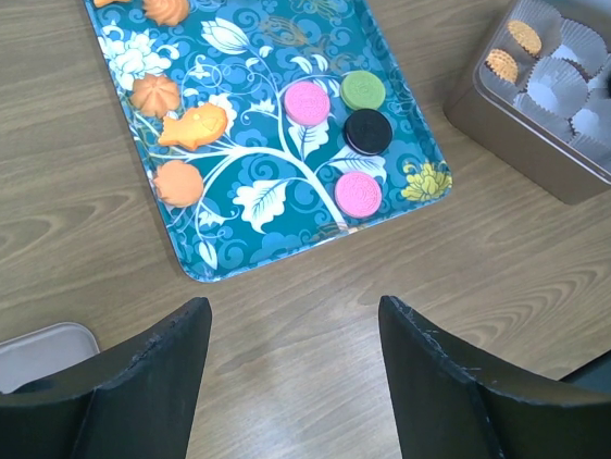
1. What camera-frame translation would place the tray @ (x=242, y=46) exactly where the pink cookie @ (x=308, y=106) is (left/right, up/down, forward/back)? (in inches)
2.5 in right, 2.4 in down and 0.2 in back
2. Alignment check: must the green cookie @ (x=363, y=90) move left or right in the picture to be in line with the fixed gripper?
left
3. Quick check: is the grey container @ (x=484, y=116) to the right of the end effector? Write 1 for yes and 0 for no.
1
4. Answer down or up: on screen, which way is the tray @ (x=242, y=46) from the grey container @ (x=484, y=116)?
up
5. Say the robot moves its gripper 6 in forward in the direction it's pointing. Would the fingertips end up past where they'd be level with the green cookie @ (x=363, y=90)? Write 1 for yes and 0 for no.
0
